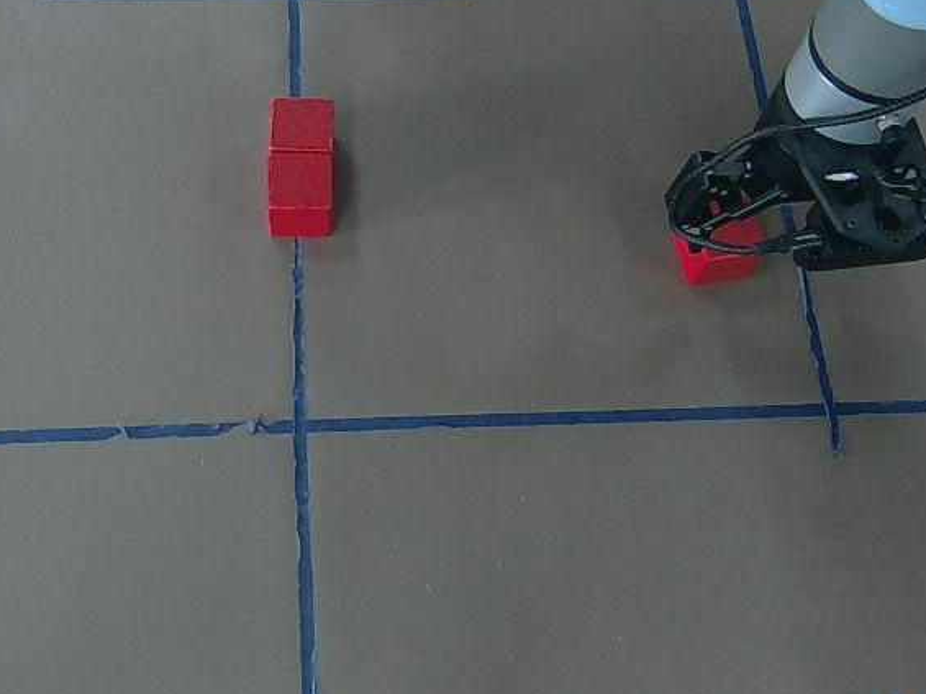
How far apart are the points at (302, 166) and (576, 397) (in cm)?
27.1
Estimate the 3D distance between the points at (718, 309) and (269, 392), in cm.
35.6
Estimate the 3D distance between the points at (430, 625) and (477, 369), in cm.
19.1
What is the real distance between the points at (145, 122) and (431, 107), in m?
0.239
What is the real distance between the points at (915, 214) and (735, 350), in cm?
25.9
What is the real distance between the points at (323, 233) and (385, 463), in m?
0.191
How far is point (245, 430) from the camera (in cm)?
83.3
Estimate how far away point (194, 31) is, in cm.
97.4
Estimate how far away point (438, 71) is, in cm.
97.1
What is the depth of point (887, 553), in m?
0.814
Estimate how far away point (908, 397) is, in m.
0.865
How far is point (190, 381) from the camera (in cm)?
84.6
